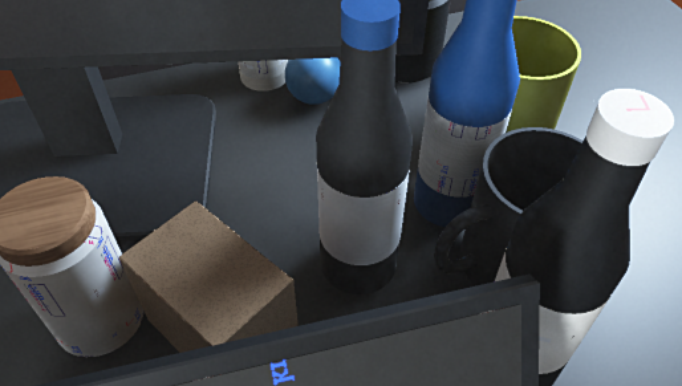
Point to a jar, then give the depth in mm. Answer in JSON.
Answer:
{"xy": [65, 264], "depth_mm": 343}

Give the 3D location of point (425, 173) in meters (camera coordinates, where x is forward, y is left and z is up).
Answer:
(0.469, -0.066, 0.016)

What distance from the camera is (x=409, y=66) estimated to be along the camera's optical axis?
1.946 ft

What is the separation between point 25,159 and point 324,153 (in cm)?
31.9

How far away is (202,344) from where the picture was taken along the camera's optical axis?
35.3 cm

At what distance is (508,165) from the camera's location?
17.71 inches

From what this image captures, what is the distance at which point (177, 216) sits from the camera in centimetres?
39.8

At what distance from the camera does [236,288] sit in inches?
14.30

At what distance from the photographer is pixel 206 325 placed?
34.8 cm

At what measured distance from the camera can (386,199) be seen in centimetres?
37.5

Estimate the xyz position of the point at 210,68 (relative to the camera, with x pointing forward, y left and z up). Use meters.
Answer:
(0.630, 0.138, 0.132)

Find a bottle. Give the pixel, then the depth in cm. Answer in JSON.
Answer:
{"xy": [364, 150], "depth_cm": 34.3}

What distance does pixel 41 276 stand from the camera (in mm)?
340

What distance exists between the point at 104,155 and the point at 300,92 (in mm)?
186

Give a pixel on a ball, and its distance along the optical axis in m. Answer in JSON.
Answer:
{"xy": [312, 78], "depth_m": 0.553}
